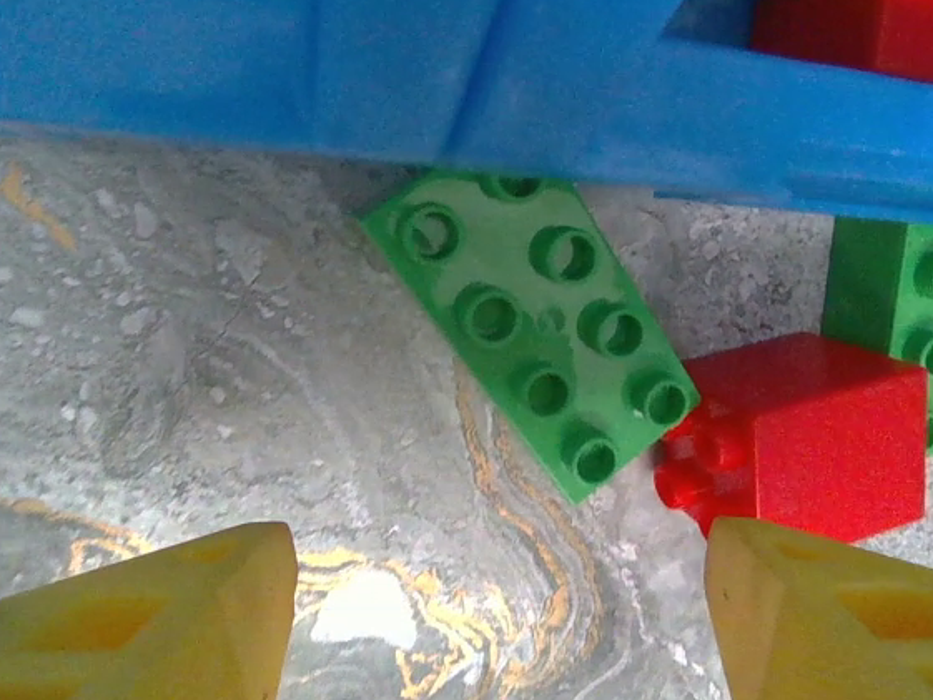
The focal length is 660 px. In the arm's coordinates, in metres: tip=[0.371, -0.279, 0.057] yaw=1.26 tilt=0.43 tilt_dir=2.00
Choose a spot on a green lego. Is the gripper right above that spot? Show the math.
Green lego: at (508, 261)
Going straight down, the gripper lands at: (436, 460)
Gap right in the image ≈ 0.007 m
Gap up in the image ≈ 0.040 m
Image right, in the arm's axes = (cos(yaw), sin(yaw)) = (cos(1.26), sin(1.26)) = (0.306, 0.952)
Image up, in the arm's axes = (-sin(yaw), cos(yaw)) = (-0.952, 0.306)
Move = gap right × image right + gap up × image up = 0.007 × (0.306, 0.952) + 0.040 × (-0.952, 0.306) = (-0.036, 0.019) m
Goal = tip + move = (0.371, -0.279) + (-0.036, 0.019) = (0.335, -0.260) m
Length of the move = √((-0.036)² + 0.019²) = 0.041 m
Lined up (within 0.02 m)? 0.041 ≥ 0.02, so no
